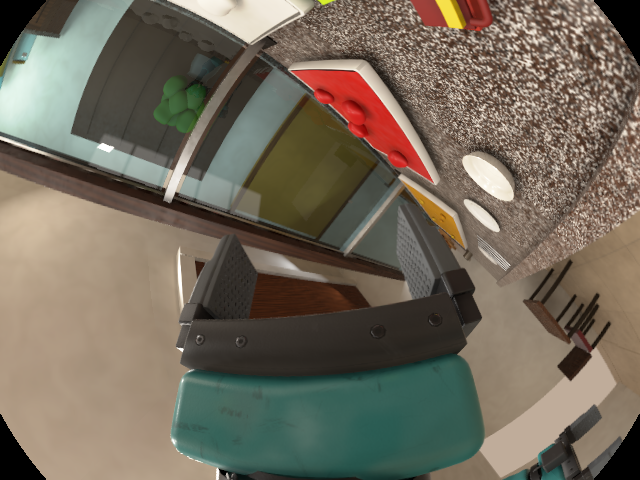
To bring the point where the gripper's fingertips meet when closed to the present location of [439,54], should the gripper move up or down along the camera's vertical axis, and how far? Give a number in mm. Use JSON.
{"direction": "up", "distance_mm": 372}

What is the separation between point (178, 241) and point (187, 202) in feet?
6.702

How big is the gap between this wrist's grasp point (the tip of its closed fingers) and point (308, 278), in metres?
3.835

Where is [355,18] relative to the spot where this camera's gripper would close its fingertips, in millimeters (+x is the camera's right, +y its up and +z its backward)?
(81, 508, -181)

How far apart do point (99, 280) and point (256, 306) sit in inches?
74.27

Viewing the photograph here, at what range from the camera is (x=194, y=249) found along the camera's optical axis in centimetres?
250.5

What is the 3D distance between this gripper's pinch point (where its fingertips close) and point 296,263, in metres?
4.349

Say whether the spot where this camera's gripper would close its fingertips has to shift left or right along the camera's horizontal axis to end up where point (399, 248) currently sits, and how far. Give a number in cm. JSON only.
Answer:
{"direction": "right", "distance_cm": 4.8}

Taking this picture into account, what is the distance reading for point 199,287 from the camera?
0.094m

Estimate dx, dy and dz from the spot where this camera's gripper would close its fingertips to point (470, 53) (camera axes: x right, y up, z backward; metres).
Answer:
(0.263, 0.327, -0.085)

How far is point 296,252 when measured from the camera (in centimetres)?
161.0

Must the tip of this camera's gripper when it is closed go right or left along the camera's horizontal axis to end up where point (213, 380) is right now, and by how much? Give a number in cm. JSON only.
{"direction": "left", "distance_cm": 3.3}

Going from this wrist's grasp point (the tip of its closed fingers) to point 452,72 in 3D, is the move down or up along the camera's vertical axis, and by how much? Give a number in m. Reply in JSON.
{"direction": "up", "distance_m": 0.351}

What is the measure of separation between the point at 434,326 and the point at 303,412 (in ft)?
0.142

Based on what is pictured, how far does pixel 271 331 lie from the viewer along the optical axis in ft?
0.212

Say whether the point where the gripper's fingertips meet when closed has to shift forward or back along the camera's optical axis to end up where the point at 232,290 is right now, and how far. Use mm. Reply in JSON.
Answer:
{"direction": "back", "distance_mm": 22}

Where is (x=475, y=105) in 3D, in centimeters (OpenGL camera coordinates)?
(35.3, 30.5, -34.3)

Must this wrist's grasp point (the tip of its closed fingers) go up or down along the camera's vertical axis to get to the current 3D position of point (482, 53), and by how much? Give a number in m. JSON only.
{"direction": "up", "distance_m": 0.313}

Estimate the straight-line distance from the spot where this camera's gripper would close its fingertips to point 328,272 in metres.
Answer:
4.984

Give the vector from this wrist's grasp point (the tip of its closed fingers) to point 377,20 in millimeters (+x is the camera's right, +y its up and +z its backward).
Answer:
(122, 465, -153)
